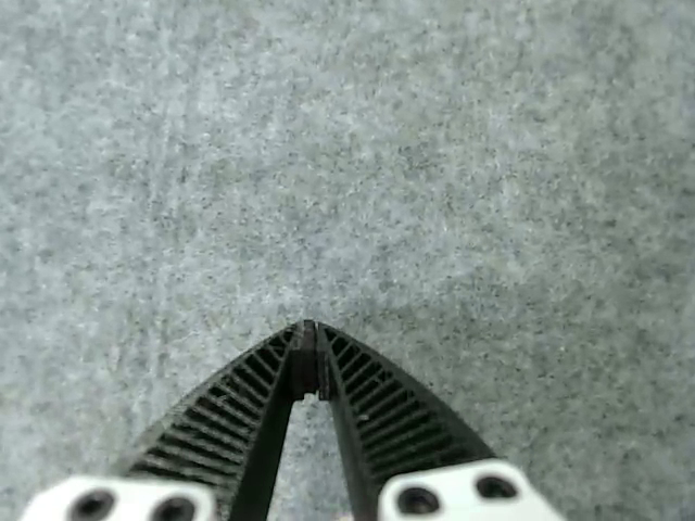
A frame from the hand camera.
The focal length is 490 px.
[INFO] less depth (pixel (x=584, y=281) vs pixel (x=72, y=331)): Pixel (x=584, y=281)
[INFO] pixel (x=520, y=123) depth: 4.3 inches
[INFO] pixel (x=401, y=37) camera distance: 4.5 inches
